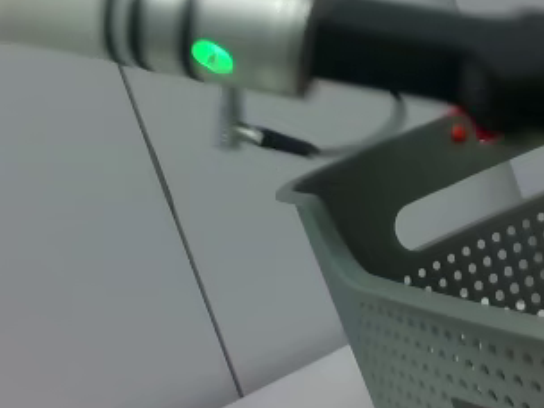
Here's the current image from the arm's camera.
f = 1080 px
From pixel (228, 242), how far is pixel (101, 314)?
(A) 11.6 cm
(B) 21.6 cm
A

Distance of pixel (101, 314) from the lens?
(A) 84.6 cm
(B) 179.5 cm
A

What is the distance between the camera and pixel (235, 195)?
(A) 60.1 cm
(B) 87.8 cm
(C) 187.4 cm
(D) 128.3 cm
B

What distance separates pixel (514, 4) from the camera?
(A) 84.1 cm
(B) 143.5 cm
A

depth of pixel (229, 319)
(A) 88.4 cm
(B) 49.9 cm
A

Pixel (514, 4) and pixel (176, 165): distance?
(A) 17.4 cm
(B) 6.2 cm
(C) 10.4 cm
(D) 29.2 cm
D

